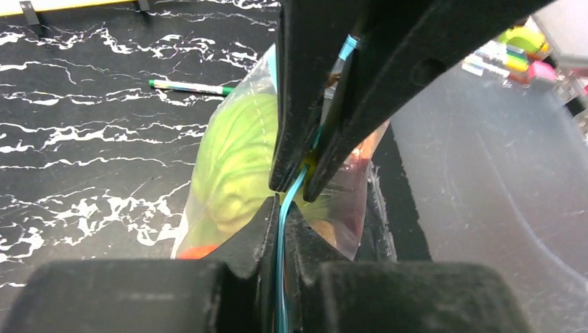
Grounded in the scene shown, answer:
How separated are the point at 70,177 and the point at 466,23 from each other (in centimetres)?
40.7

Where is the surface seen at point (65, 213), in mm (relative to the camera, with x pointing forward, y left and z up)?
(330, 248, -51)

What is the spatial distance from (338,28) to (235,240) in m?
0.07

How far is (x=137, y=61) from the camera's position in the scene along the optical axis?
1.461 ft

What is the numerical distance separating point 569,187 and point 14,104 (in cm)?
80.8

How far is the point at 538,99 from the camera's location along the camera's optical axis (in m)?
0.60

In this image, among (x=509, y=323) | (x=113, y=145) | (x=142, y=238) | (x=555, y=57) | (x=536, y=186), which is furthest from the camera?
(x=555, y=57)

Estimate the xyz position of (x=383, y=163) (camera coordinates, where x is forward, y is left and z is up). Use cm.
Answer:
(44.9, -12.6, 0.5)

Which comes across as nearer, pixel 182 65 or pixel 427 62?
pixel 427 62

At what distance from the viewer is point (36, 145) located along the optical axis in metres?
0.36

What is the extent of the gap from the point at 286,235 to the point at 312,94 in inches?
1.85

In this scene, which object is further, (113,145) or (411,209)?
(411,209)

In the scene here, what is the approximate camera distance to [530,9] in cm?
6.8

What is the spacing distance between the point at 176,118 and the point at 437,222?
1.230 feet

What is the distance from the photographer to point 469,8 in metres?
0.07

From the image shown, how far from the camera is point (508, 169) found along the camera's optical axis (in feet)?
1.64

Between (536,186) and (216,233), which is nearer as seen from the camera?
(216,233)

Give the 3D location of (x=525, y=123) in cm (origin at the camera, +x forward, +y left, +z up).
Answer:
(55.9, -40.7, 7.6)

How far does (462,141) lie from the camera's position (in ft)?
1.66

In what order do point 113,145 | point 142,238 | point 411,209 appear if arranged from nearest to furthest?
point 142,238 → point 113,145 → point 411,209

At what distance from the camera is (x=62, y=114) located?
383 mm

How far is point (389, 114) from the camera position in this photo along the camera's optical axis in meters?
0.10

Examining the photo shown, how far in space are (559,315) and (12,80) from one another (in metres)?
0.76
